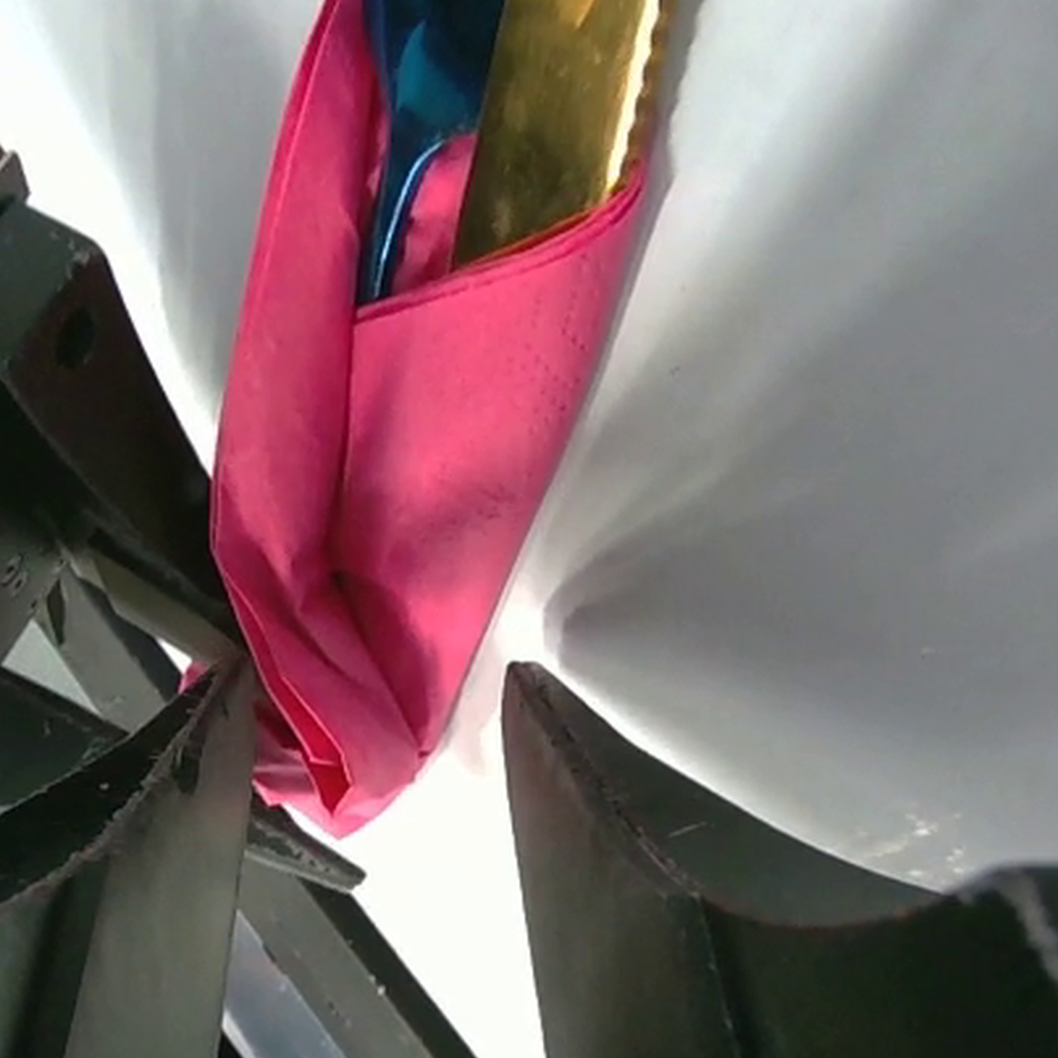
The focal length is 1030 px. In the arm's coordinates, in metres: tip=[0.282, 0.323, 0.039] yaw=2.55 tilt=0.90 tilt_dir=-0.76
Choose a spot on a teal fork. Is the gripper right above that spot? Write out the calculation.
Teal fork: at (416, 24)
Spot straight below the gripper: (482, 608)
Offset right in the image: about -0.014 m
Offset up in the image: about 0.081 m
Image right, in the arm's axes = (cos(yaw), sin(yaw)) = (cos(2.55), sin(2.55)) = (-0.830, 0.558)
Image up, in the arm's axes = (-sin(yaw), cos(yaw)) = (-0.558, -0.830)
Move = offset right * image right + offset up * image up = -0.014 * (-0.830, 0.558) + 0.081 * (-0.558, -0.830) = (-0.034, -0.075) m
Target = tip + move = (0.282, 0.323) + (-0.034, -0.075) = (0.248, 0.248) m
Length of the move = sqrt((-0.034)^2 + (-0.075)^2) = 0.082 m
Lined up (within 0.02 m)? 0.082 >= 0.02, so no
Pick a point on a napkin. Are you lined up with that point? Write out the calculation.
Napkin: at (429, 444)
Spot straight below the gripper: (482, 608)
Offset right in the image: about -0.008 m
Offset up in the image: about 0.030 m
Image right, in the arm's axes = (cos(yaw), sin(yaw)) = (cos(2.55), sin(2.55)) = (-0.830, 0.558)
Image up, in the arm's axes = (-sin(yaw), cos(yaw)) = (-0.558, -0.830)
Move = offset right * image right + offset up * image up = -0.008 * (-0.830, 0.558) + 0.030 * (-0.558, -0.830) = (-0.010, -0.029) m
Target = tip + move = (0.282, 0.323) + (-0.010, -0.029) = (0.272, 0.294) m
Length of the move = sqrt((-0.010)^2 + (-0.029)^2) = 0.031 m
Lined up (within 0.02 m)? 0.031 >= 0.02, so no
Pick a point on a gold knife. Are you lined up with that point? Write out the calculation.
Gold knife: at (573, 64)
Spot straight below the gripper: (482, 608)
Offset right in the image: about 0.011 m
Offset up in the image: about 0.083 m
Image right, in the arm's axes = (cos(yaw), sin(yaw)) = (cos(2.55), sin(2.55)) = (-0.830, 0.558)
Image up, in the arm's axes = (-sin(yaw), cos(yaw)) = (-0.558, -0.830)
Move = offset right * image right + offset up * image up = 0.011 * (-0.830, 0.558) + 0.083 * (-0.558, -0.830) = (-0.055, -0.063) m
Target = tip + move = (0.282, 0.323) + (-0.055, -0.063) = (0.227, 0.260) m
Length of the move = sqrt((-0.055)^2 + (-0.063)^2) = 0.084 m
Lined up (within 0.02 m)? 0.084 >= 0.02, so no
